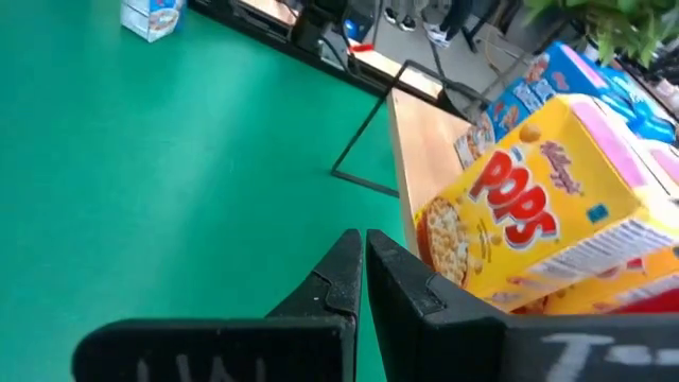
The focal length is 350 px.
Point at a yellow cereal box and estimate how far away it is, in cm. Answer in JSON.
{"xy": [557, 208], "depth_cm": 14.9}
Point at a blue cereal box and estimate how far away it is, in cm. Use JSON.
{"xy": [152, 17], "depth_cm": 42.7}
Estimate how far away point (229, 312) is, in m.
0.30
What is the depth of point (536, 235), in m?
0.16
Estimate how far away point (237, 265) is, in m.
0.33
